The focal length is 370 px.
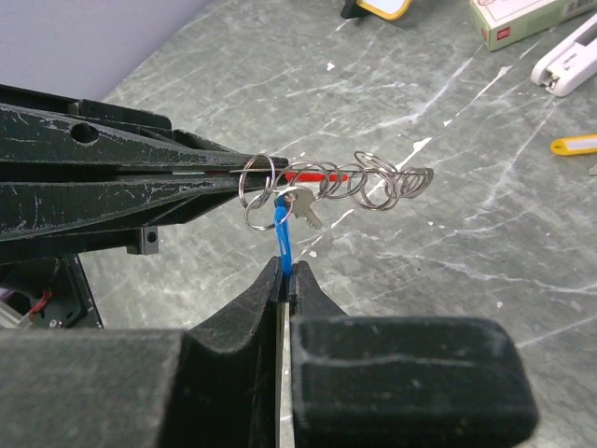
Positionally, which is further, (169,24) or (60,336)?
(169,24)

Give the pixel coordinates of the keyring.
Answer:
(368, 182)

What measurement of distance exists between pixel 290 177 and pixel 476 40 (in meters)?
0.373

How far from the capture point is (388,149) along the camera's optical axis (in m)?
0.403

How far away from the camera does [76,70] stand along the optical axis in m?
0.618

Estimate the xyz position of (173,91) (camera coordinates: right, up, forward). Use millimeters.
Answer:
(-213, 210, 587)

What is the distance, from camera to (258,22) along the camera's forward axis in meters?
0.578

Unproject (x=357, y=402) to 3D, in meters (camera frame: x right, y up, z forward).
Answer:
(0.004, -0.015, 0.030)

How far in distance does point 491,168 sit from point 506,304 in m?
0.132

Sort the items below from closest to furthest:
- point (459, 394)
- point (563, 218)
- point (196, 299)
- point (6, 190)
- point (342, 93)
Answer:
point (459, 394), point (6, 190), point (563, 218), point (196, 299), point (342, 93)

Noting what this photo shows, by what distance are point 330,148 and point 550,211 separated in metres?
0.230

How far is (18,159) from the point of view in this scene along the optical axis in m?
0.130

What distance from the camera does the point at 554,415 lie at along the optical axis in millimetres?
265

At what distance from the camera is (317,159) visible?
432mm

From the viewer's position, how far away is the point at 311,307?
9.2 cm

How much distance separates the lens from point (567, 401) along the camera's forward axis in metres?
0.266

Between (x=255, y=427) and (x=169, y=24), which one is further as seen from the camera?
(x=169, y=24)

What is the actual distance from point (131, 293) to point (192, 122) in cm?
25.4
